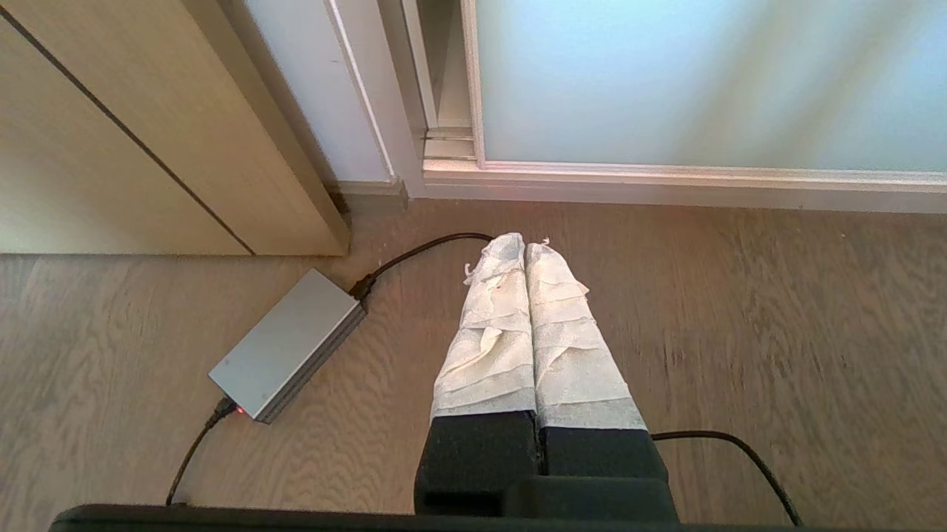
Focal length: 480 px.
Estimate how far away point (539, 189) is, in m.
0.811
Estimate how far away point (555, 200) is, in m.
0.833
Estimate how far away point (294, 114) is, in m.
0.637
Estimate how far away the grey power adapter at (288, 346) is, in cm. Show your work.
Physical size ≈ 20.5 cm
Edge pixels: (235, 402), (343, 290)
Size in the image = √((343 − 235)² + (402 − 290)²) = 156 px
Distance = focal length × physical size ÷ size in the image = 480 × 20.5 ÷ 156 = 63.1 cm
